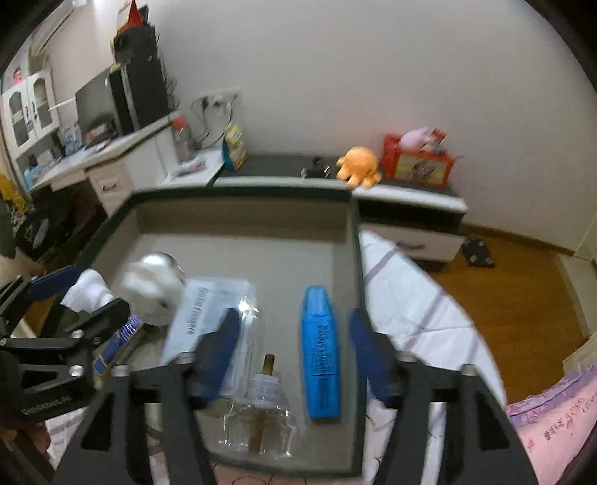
<question>ok so the surface at x=262, y=392 and the surface at x=313, y=322, which one is further away from the camera in this shot
A. the surface at x=262, y=392
B. the surface at x=313, y=322</question>
<answer>B</answer>
<question>Depth estimate for the surface at x=391, y=345, please.
A. 8.4 centimeters
B. 12.5 centimeters</question>
<answer>A</answer>
<question>Estimate depth: the surface at x=156, y=352.
A. 15.6 centimeters
B. 26.9 centimeters
C. 9.1 centimeters
D. 5.3 centimeters</question>
<answer>A</answer>
